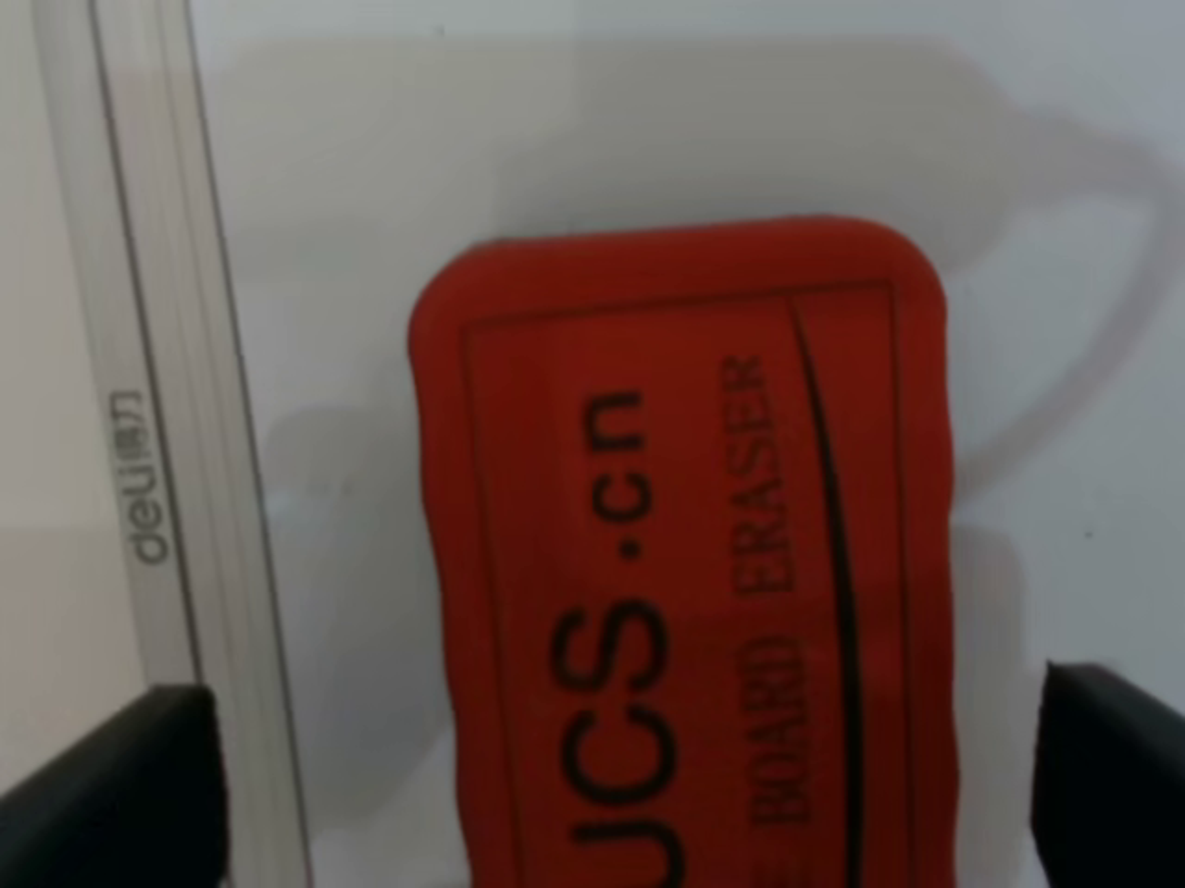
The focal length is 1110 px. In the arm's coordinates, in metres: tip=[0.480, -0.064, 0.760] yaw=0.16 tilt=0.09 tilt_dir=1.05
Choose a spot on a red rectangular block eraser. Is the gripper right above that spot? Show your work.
Red rectangular block eraser: at (686, 557)
Spot straight below the gripper: (630, 722)
Offset right in the image ≈ 0.006 m
Offset up in the image ≈ 0.018 m
Image right, in the arm's axes = (cos(yaw), sin(yaw)) = (cos(0.16), sin(0.16)) = (0.987, 0.159)
Image up, in the arm's axes = (-sin(yaw), cos(yaw)) = (-0.159, 0.987)
Move = offset right × image right + offset up × image up = 0.006 × (0.987, 0.159) + 0.018 × (-0.159, 0.987) = (0.003, 0.019) m
Target = tip + move = (0.480, -0.064) + (0.003, 0.019) = (0.483, -0.045) m
Distance to move = √(0.003² + 0.019²) = 0.019 m
Lined up (within 0.02 m)? 0.019 < 0.02, so yes
